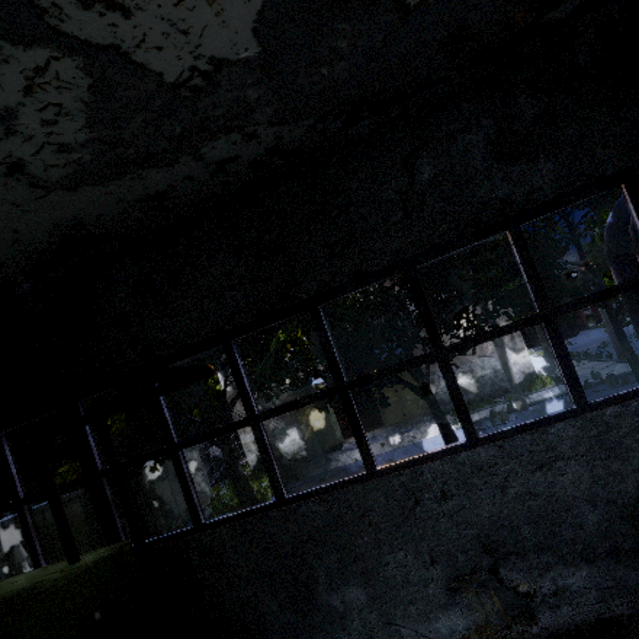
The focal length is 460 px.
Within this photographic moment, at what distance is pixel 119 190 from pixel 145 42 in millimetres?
2180

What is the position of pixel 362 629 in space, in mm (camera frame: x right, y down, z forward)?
(562, 4024, 5640)

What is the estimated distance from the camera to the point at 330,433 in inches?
1104

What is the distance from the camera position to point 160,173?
18.5 ft

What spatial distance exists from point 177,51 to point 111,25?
0.56m

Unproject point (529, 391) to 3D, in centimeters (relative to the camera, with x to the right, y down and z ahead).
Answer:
(1117, 393, 2407)

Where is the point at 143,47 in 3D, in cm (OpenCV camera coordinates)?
(-137, -210, 388)

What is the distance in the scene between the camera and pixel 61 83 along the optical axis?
12.9ft

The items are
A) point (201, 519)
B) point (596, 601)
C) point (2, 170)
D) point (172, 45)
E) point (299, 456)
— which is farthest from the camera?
point (299, 456)

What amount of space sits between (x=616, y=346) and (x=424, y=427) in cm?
1117

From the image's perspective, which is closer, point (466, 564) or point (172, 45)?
point (172, 45)

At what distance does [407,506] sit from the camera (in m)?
5.62

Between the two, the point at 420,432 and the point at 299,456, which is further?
the point at 299,456

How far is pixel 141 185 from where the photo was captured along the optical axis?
18.8 feet

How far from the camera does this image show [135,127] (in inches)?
186

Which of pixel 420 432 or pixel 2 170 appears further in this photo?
pixel 420 432

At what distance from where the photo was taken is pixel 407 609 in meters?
5.53

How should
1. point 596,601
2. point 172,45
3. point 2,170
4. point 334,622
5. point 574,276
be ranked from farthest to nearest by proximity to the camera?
point 574,276, point 334,622, point 596,601, point 2,170, point 172,45

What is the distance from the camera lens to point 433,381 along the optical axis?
90.3 ft

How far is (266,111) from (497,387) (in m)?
24.9

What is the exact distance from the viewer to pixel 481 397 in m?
26.8

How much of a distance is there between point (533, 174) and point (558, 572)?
15.4 feet

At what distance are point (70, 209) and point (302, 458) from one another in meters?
25.6
